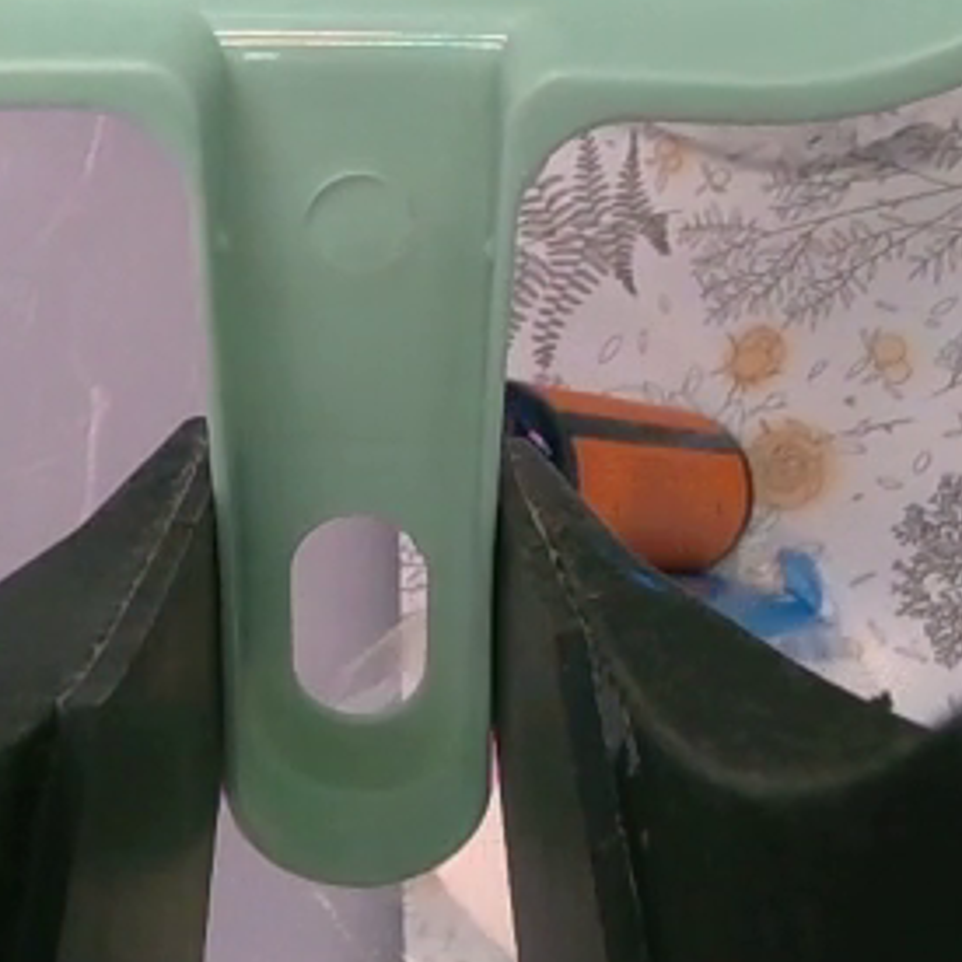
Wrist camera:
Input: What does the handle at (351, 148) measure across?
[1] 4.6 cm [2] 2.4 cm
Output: [2] 2.4 cm
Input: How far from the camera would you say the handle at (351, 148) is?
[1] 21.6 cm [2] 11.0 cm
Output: [2] 11.0 cm
